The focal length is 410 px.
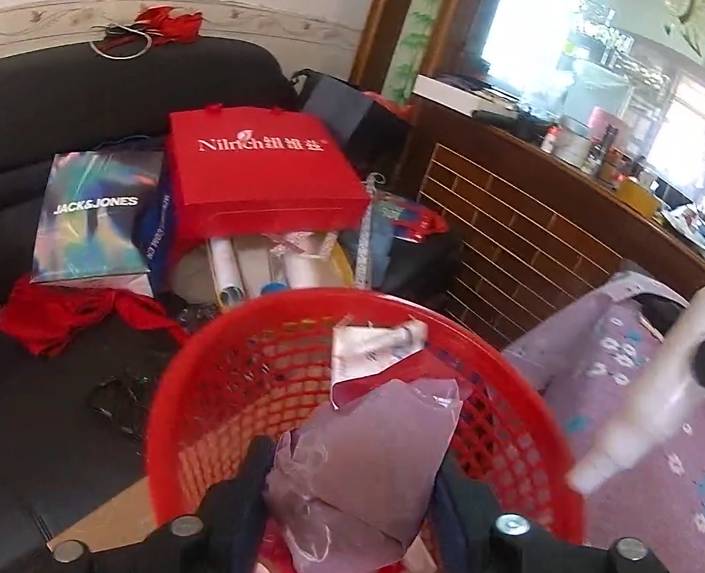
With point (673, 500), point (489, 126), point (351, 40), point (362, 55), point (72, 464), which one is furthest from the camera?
point (351, 40)

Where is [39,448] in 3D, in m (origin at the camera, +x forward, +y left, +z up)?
(0.406, 0.427, -0.203)

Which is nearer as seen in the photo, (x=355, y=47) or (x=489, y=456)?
(x=489, y=456)

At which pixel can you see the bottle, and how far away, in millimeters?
[661,390], 108 millimeters

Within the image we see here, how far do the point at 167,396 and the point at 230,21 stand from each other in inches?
49.52

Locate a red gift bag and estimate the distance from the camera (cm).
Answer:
[260,175], 70.2 cm

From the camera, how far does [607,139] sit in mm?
861

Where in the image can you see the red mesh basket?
(527, 429)

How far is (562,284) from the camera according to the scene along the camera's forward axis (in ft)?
2.98

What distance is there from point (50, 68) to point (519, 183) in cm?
110.6

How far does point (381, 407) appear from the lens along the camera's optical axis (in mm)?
99

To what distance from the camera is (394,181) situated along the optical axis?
1235 millimetres

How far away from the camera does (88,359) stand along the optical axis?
21.67 inches

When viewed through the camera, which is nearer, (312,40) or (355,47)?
(312,40)

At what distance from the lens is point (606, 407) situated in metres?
0.28

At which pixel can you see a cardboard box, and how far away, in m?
[112, 529], 0.227 m

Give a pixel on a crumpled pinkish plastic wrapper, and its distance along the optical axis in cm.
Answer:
(366, 470), 8.8 cm

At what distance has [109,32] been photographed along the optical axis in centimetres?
73.8

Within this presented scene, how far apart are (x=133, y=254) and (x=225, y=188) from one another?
7.43 inches

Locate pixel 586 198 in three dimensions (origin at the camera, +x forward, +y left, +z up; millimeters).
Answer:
(826, -533, 218)

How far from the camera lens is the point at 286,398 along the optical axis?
0.23 m

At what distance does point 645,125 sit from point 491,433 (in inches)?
42.02
